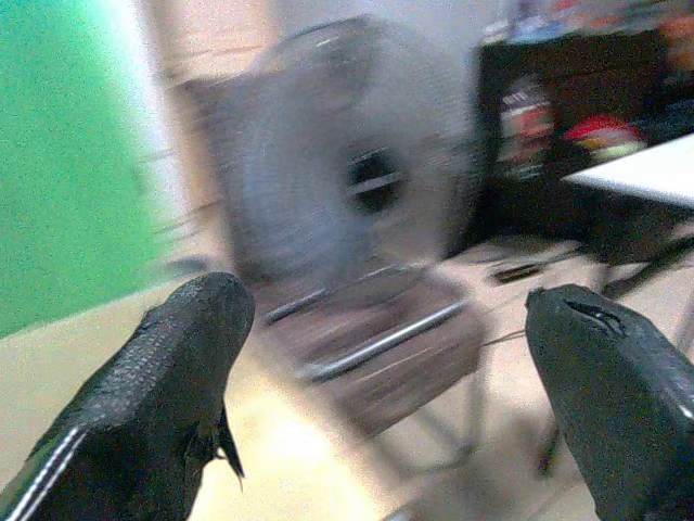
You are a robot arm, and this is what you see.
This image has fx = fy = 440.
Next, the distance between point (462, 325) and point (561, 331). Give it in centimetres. 77.4
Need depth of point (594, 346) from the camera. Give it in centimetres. 7.5
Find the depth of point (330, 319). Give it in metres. 0.828
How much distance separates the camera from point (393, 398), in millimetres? 756
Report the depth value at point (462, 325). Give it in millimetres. 832
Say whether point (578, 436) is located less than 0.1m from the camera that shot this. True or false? True.
